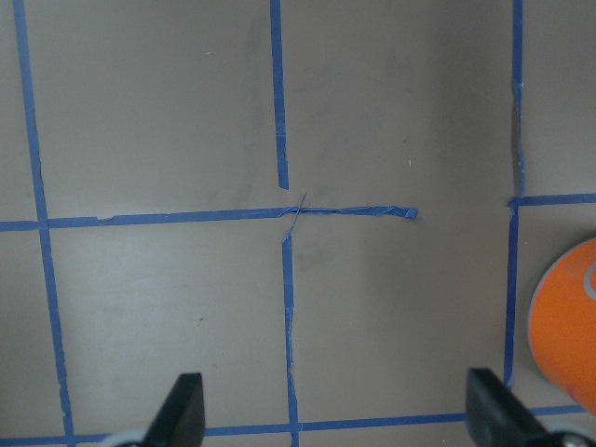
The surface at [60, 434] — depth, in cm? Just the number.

46.3

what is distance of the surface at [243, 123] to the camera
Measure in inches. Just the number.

16.9

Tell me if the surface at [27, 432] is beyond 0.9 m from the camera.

no

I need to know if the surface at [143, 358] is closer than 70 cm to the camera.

yes

